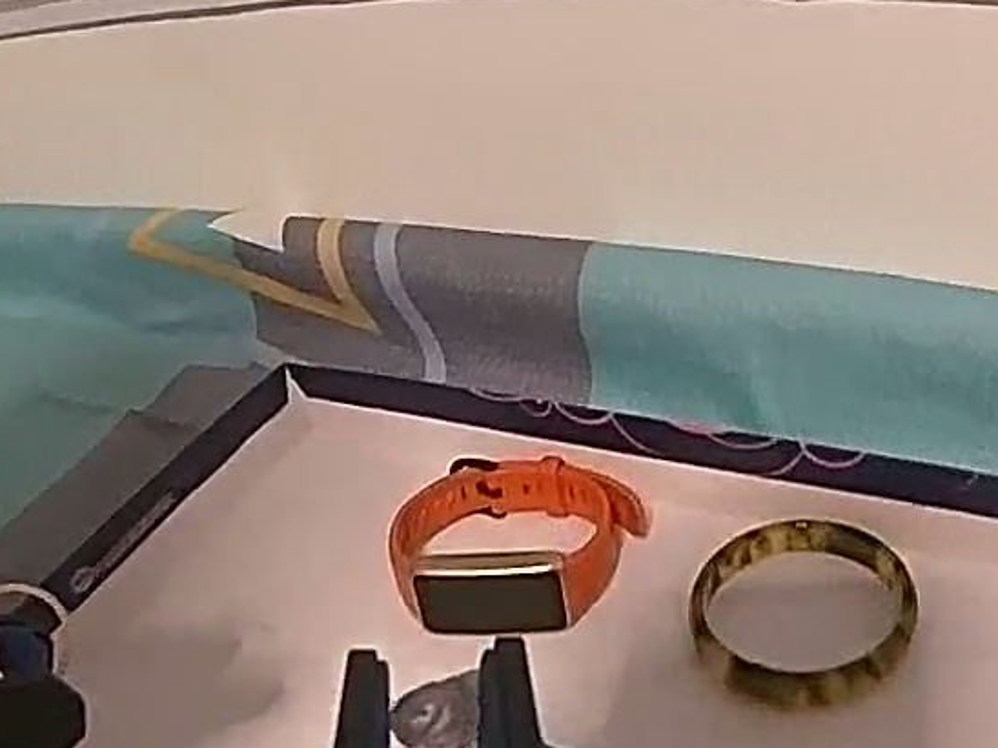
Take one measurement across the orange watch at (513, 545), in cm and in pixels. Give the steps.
Real size ≈ 7.0 cm
Endpoints: (390, 551), (623, 541)
Size in pixels = sqrt((623 - 390)^2 + (551 - 541)^2) = 233 px
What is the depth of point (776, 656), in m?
0.275
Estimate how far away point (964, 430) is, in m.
0.326
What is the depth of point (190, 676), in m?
0.318
